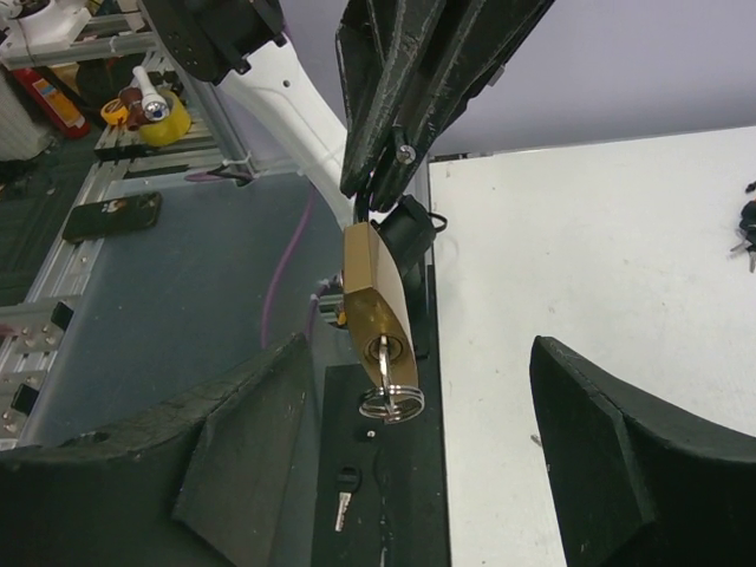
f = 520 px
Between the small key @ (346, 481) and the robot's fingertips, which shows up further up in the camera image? the robot's fingertips
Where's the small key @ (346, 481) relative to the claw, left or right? left
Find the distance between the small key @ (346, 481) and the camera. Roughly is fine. roughly 521mm
